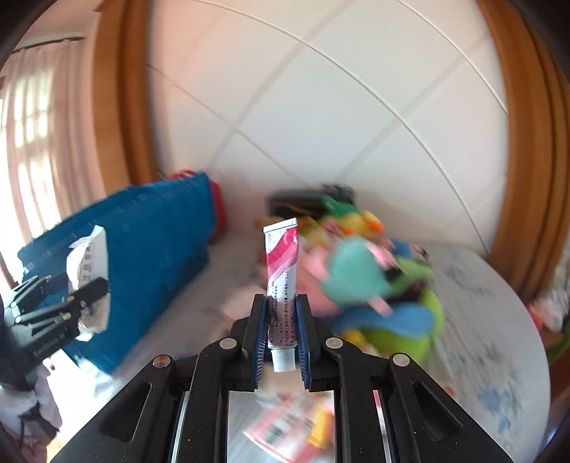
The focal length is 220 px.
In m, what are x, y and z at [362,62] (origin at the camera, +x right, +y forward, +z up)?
(0.258, 0.493, 0.572)

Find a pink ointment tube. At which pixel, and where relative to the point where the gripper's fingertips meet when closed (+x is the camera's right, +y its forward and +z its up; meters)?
(281,280), offset (-0.002, -0.004, 0.014)

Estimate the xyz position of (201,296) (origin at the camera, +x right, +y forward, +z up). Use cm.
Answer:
(-22.0, 55.9, -15.0)

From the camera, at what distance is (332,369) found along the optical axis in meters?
0.06

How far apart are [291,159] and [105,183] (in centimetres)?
99.5

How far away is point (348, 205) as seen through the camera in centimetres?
57.0

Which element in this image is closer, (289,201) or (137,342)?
(137,342)

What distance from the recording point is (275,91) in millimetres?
624

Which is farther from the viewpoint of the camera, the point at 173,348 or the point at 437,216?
the point at 437,216

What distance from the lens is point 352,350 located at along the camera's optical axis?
0.07m

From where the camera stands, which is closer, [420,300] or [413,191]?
[420,300]

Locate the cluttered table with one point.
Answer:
(498, 320)

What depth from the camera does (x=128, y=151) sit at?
0.77 meters

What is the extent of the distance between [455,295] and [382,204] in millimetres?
397

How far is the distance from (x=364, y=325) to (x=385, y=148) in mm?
575

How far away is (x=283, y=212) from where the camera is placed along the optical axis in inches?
26.96

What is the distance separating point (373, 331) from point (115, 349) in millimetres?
503

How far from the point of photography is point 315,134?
664 mm

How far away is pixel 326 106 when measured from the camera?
0.61 m
